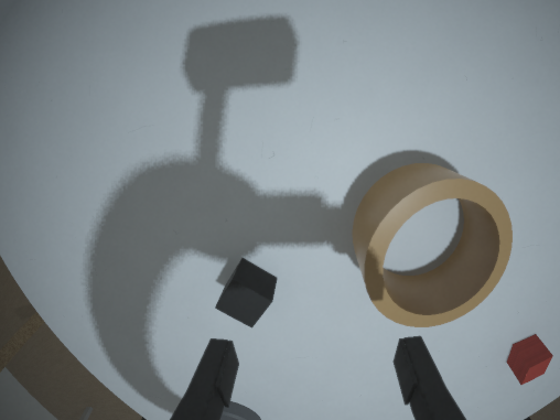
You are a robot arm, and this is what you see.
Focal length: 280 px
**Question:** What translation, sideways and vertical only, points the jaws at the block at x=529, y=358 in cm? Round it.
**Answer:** 24 right / 12 down

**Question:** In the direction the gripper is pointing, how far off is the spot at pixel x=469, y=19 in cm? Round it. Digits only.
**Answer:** 9

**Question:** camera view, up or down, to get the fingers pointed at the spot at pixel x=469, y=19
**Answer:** up

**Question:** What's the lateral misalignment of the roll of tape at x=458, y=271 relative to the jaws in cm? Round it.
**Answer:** 10 right

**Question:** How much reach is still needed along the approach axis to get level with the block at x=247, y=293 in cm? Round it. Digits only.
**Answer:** 6

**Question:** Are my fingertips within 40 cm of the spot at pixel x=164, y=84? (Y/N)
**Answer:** Y.

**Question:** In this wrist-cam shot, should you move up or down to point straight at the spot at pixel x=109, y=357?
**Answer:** down

